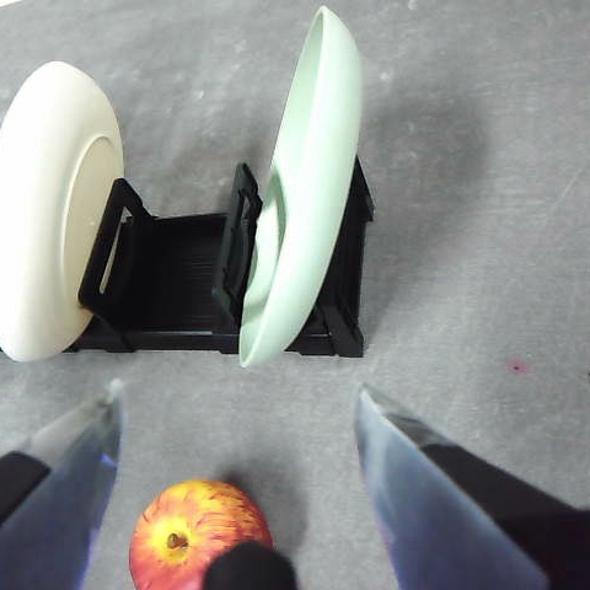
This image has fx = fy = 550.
(1) Is the apple beyond where the jaws end up after a 40 millimetres advance along their pointing direction? Reply YES or NO.
Solution: YES
(2) Before approaching the apple, how far must I move horizontally and vertically to be lined up?
Solution: 22 millimetres to the left, then 144 millimetres down
